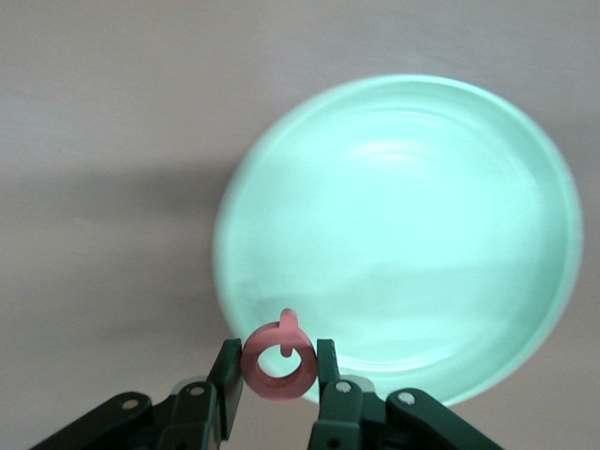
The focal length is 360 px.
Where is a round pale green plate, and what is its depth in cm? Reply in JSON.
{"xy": [403, 234], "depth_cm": 21.9}
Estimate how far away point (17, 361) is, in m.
0.240
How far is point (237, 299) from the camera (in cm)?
20.3
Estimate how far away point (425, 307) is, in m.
0.230
